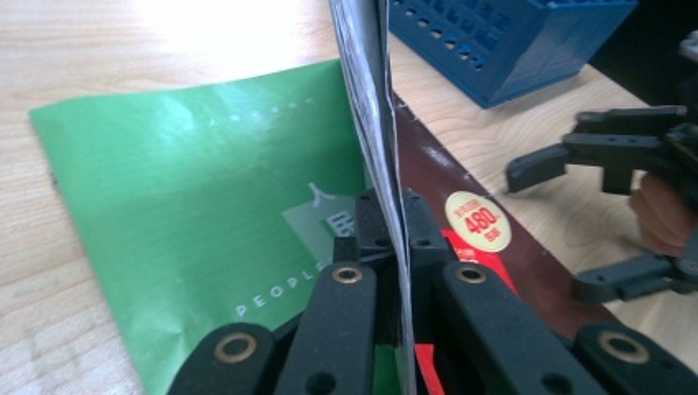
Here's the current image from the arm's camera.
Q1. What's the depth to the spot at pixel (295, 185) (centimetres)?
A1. 19.8

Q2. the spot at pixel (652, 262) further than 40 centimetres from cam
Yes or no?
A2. No

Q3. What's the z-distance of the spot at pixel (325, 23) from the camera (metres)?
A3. 0.337

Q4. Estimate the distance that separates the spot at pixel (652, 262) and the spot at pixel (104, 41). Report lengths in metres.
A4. 0.333

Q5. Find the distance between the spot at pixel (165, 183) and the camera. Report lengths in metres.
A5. 0.174

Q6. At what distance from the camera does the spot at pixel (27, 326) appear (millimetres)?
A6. 122

